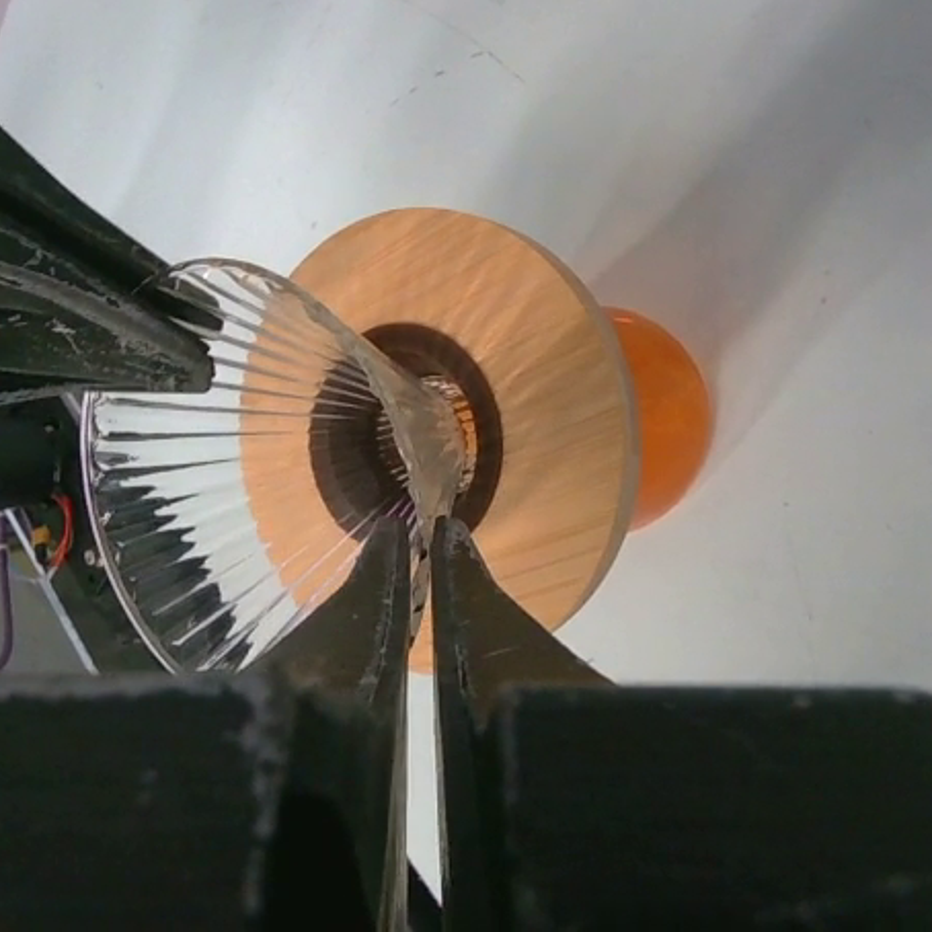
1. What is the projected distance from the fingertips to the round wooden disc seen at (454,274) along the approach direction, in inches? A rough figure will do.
3
